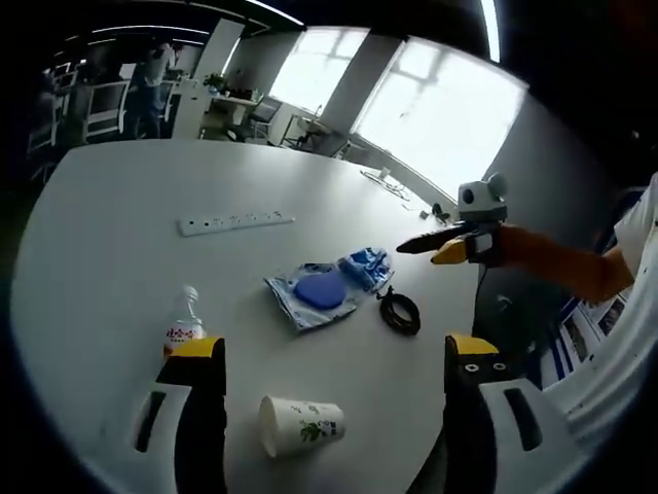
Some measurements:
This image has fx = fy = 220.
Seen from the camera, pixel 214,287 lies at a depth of 30 centimeters.
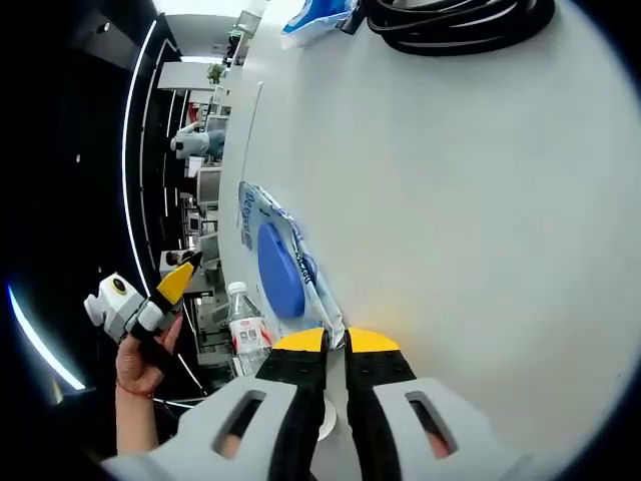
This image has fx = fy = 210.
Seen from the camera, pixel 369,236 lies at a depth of 11 centimeters.
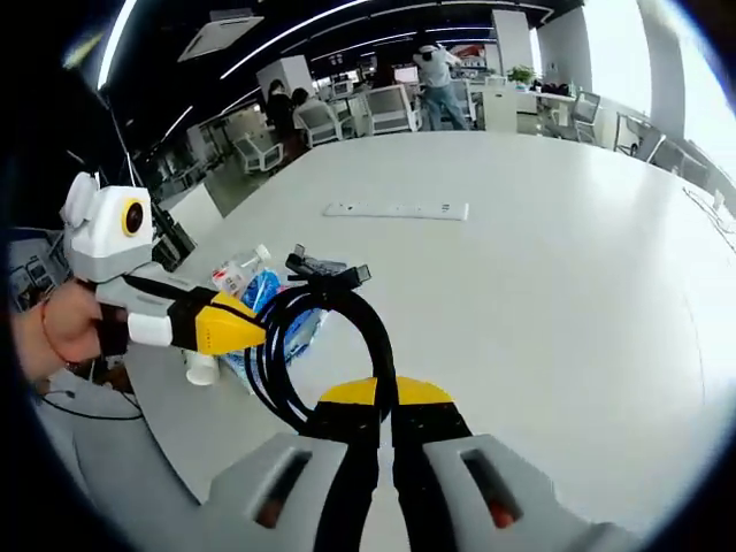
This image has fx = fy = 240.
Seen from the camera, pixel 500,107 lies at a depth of 214 centimeters.
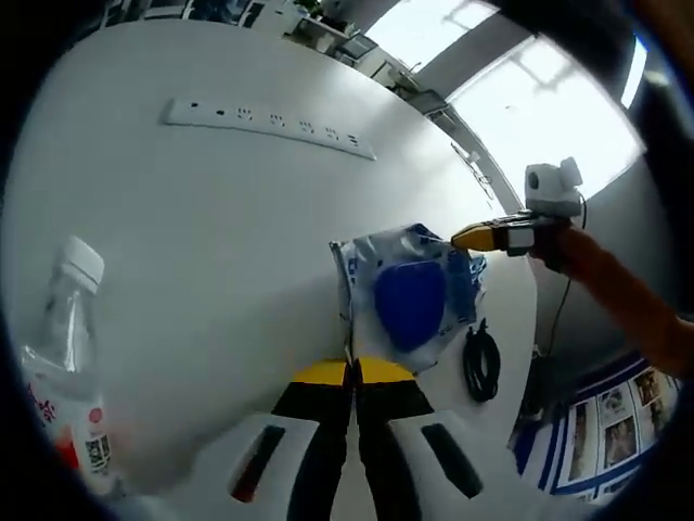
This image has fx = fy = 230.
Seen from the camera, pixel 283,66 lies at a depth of 32 centimeters.
